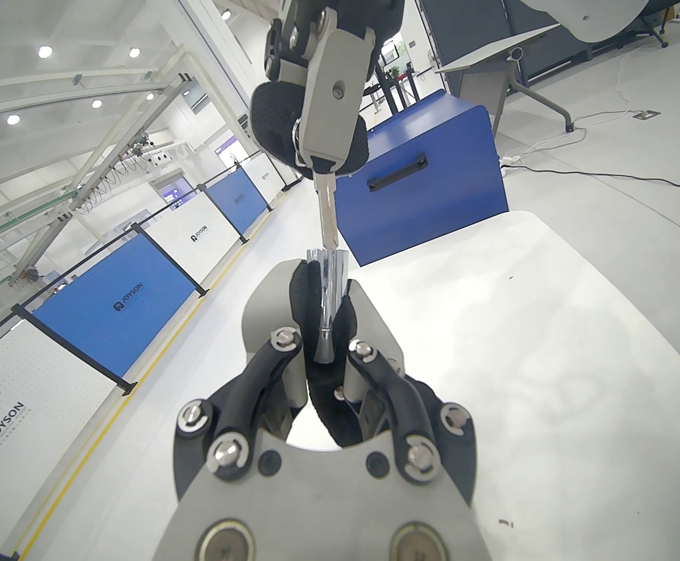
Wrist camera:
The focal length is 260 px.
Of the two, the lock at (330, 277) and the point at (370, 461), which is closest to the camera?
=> The point at (370, 461)
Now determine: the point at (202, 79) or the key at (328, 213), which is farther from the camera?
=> The point at (202, 79)
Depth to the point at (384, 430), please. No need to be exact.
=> 7 centimetres
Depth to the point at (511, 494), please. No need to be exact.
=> 22 centimetres
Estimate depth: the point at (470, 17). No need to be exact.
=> 267 centimetres
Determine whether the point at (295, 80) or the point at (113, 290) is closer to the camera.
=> The point at (295, 80)
